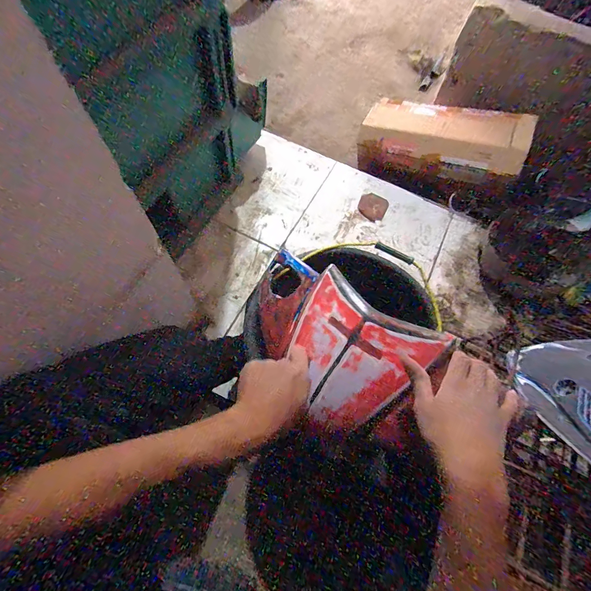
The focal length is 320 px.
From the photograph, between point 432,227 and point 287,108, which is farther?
point 287,108

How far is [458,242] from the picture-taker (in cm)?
93.1

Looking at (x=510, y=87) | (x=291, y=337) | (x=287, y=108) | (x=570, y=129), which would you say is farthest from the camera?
(x=287, y=108)

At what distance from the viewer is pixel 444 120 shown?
3.314ft

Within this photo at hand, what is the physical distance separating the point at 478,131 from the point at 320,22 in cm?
126.2

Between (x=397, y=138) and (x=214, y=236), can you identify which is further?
(x=397, y=138)

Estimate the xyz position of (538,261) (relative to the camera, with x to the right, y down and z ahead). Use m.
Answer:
(0.605, -0.084, 0.807)

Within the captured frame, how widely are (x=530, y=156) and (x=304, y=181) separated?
2.048 ft

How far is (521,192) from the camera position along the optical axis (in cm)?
86.3

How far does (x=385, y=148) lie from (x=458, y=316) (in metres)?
0.580

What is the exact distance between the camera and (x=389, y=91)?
1.424 meters

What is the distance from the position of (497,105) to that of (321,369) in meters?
0.996

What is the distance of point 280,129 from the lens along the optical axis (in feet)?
4.079

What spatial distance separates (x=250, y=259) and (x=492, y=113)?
826 mm

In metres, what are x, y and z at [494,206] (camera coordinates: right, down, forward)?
(0.556, -0.250, 0.907)

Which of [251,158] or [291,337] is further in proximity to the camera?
[251,158]

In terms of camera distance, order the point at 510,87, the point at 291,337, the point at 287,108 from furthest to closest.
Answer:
1. the point at 287,108
2. the point at 510,87
3. the point at 291,337

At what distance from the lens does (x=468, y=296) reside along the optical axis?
85.7 centimetres

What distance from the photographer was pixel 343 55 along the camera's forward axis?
155.8cm

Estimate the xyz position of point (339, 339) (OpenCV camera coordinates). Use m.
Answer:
(0.057, 0.058, 0.422)

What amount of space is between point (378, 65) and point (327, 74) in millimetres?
252

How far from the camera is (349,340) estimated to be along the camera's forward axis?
16.41 inches

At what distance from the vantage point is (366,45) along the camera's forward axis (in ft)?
5.229
